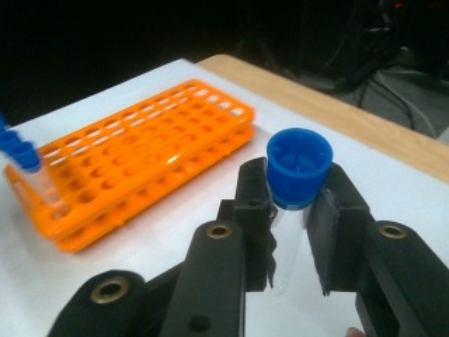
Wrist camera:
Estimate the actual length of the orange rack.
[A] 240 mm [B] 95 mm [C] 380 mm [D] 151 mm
A
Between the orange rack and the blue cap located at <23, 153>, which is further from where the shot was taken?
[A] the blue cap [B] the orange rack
B
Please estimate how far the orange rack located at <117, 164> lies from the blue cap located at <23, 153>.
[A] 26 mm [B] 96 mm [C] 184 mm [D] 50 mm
B
